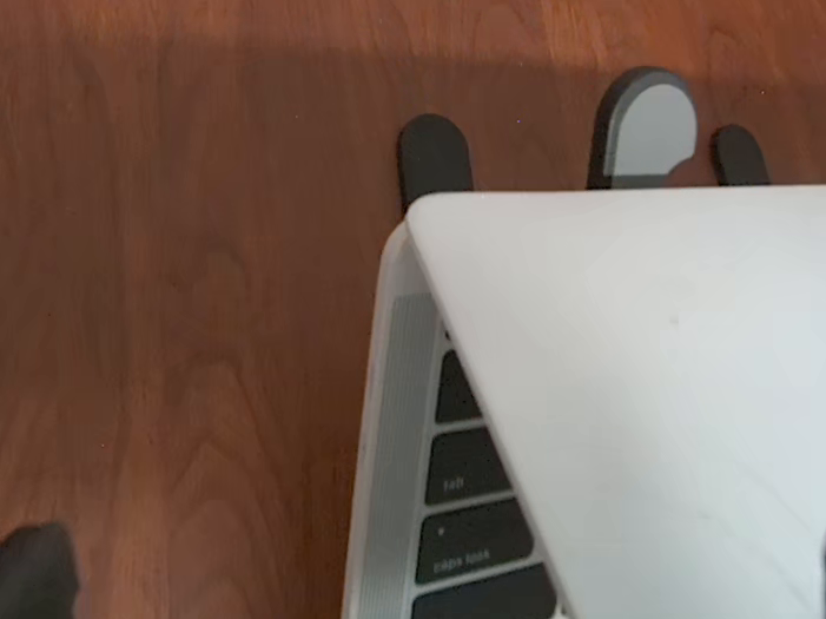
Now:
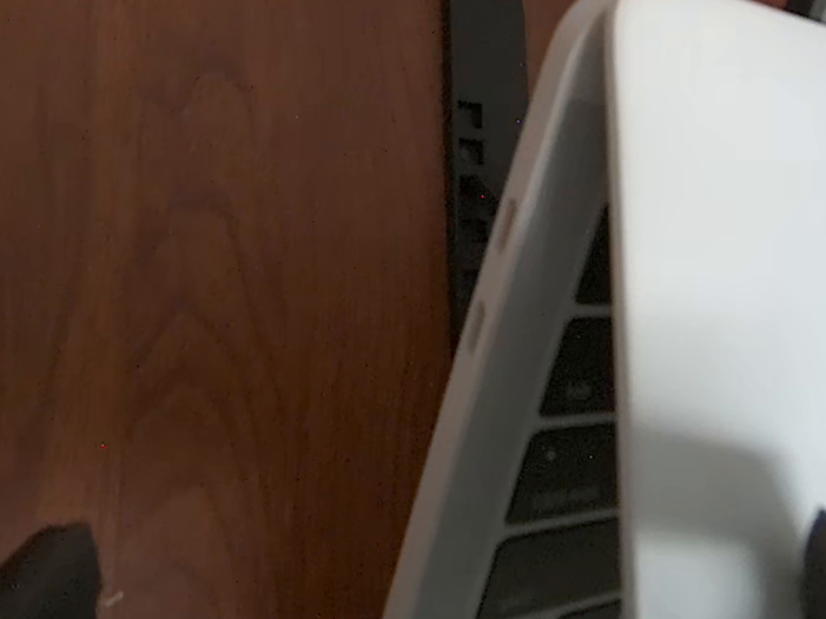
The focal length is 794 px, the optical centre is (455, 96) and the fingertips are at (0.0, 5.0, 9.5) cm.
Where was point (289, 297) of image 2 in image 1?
[289, 419]
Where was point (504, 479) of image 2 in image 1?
[408, 551]
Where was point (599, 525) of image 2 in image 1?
[499, 578]
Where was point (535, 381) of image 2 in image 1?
[416, 478]
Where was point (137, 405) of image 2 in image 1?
[176, 520]
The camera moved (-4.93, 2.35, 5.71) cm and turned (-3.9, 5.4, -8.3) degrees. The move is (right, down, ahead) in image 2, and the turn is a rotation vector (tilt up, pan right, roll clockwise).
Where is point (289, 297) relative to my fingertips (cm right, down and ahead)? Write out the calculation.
Same point in image 1: (289, 419)
Lens distortion: small
Without the rotation = (289, 419) rotated by (3.9, -5.4, 8.3) degrees = (173, 333)
Parallax in x = 173 - 289 = -116 px
Pixels from centre = 173 - 455 = -282 px
Depth = (focal length · move right - pixels from centre · move ahead) / parallax = (794 · (-4.93) - (-282) · 5.71) / (-116) = (-3914.42 - (-1610.22)) / (-116) = -2304.2 / (-116) = 19.9 cm
Right of the camera ≈ -4.1 cm
Down from the camera ≈ 4.7 cm
From the fingertips = (right, down, depth) - fingertips = (-4.1, 4.7, 19.9) - (0.0, 5.0, 9.5) = (-4.1, -0.3, 10.4) cm
Is that point where the fingertips would close? no
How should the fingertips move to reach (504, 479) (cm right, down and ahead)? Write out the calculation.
Same point in image 1: (408, 551)
Lens distortion: small
Without the rotation = (408, 551) rotated by (3.9, -5.4, 8.3) degrees = (275, 471)
Parallax in x = 275 - 504 = -229 px
Pixels from centre = 275 - 455 = -180 px
Depth = (focal length · move right - pixels from centre · move ahead) / parallax = (794 · (-4.93) - (-180) · 5.71) / (-229) = (-3914.42 - (-1027.8)) / (-229) = -2886.62 / (-229) = 12.6 cm
Right of the camera ≈ 0.8 cm
Down from the camera ≈ 5.7 cm
From the fingertips = (right, down, depth) - fingertips = (0.8, 5.7, 12.6) - (0.0, 5.0, 9.5) = (0.8, 0.7, 3.1) cm
Is that point where the fingertips would close? no
